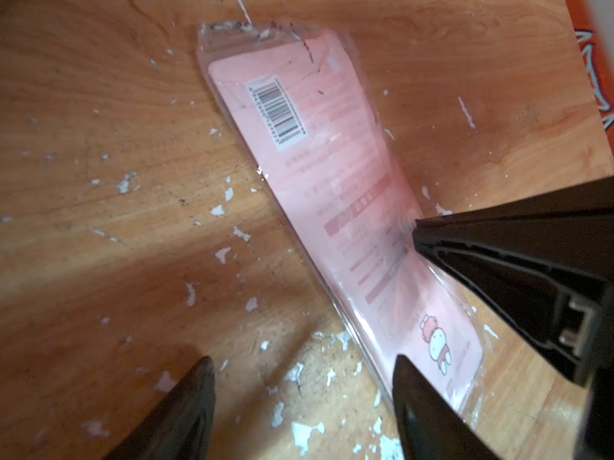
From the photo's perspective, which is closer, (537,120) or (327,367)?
(327,367)

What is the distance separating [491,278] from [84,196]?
17.8 centimetres

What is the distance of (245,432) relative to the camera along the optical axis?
101 millimetres

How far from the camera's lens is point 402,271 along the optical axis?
15.4 cm

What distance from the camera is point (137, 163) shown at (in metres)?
0.09

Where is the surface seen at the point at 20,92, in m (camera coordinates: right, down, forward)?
(-0.092, -0.041, 0.078)

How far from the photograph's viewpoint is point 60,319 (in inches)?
3.05

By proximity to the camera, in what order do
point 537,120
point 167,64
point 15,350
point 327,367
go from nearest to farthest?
1. point 15,350
2. point 167,64
3. point 327,367
4. point 537,120

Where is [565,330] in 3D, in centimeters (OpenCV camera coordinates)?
(10.1, 3.7, 10.6)

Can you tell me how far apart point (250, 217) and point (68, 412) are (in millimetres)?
82

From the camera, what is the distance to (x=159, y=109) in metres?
0.10

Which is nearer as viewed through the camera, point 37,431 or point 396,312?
point 37,431

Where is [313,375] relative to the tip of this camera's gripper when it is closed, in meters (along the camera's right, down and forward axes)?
(0.006, 0.013, 0.022)

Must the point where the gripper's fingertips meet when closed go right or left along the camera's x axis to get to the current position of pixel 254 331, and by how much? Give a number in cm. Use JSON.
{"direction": "left", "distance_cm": 1.9}

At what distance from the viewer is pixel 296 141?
0.13 m

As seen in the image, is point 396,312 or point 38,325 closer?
point 38,325

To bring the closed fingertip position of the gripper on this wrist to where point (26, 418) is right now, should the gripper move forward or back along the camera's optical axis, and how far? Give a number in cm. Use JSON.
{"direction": "back", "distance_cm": 2.4}

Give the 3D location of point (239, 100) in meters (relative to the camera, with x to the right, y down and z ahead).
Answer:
(-0.031, -0.055, 0.114)

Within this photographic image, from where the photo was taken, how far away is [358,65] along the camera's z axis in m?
0.15

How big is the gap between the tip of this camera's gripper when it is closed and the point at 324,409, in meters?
0.04

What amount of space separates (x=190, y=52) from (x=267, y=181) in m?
0.06

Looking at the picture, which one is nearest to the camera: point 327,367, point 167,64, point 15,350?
point 15,350

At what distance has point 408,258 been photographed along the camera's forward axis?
0.16 m

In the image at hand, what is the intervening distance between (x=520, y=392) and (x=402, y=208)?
16.8 centimetres

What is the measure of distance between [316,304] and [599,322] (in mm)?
104

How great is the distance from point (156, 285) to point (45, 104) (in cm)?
6.6

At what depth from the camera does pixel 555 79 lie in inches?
12.90
